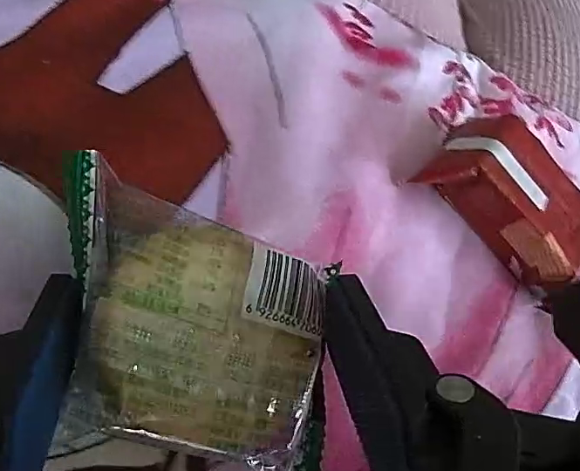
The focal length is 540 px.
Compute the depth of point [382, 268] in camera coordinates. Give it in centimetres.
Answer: About 16.2 cm
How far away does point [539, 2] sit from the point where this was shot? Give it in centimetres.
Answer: About 36.7 cm
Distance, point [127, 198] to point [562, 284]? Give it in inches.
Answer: About 6.1 in
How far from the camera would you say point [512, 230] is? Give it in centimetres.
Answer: About 17.9 cm
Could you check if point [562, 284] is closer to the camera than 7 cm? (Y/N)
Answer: N
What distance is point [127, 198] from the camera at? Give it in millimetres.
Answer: About 110 mm
